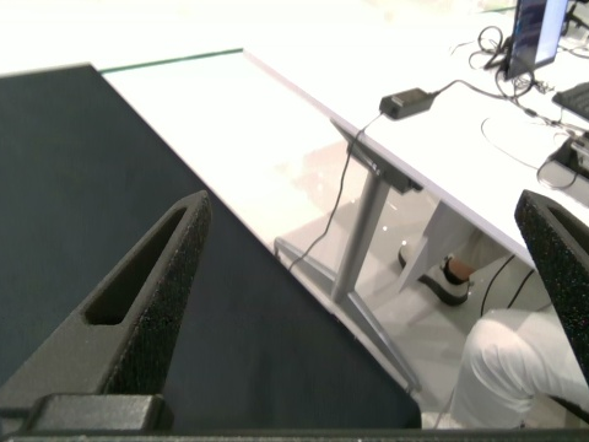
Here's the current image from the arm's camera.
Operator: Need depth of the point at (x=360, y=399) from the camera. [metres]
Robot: 0.372
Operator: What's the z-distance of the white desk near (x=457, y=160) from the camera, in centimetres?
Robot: 65.6
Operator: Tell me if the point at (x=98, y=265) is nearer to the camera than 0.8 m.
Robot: Yes
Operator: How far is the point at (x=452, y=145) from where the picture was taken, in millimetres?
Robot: 685
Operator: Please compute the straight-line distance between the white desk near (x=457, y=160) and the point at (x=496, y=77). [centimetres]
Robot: 40.8
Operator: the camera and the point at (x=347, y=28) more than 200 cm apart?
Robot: No
